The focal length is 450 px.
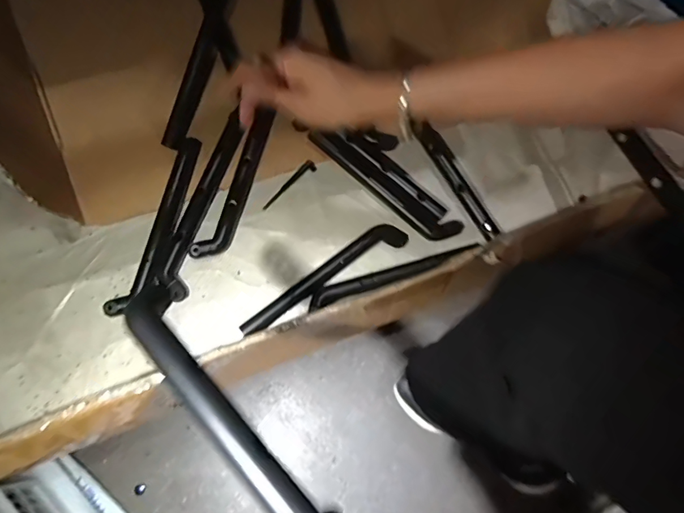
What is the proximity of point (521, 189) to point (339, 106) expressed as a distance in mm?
395

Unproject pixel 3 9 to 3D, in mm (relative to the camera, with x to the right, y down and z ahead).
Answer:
(-426, -311, 567)

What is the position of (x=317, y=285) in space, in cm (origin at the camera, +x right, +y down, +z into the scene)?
(-3.2, 3.7, 59.1)

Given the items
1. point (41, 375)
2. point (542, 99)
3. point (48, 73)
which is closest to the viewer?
point (542, 99)

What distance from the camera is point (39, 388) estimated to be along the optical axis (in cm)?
55.0

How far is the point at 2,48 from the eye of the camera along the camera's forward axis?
0.55 metres

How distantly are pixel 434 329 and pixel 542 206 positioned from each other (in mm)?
251

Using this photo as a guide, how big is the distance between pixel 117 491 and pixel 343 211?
52.4 cm

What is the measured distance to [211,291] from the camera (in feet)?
1.93

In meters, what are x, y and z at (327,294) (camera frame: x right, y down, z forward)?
(-0.019, 0.050, 0.584)

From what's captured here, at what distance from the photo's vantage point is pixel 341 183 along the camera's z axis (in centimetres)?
63.7

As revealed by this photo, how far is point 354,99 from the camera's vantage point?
365 millimetres

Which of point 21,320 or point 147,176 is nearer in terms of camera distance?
point 21,320

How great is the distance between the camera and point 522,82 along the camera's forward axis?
320 mm

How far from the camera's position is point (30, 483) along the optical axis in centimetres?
62.0

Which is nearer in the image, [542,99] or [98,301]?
[542,99]

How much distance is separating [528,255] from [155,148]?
1.709 feet

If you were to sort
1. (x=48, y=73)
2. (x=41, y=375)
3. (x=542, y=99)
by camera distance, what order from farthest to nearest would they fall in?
(x=48, y=73)
(x=41, y=375)
(x=542, y=99)

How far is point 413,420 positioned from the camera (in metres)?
0.68

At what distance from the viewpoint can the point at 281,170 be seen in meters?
0.64

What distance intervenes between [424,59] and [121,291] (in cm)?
53.3

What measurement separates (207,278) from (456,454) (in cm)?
44.5
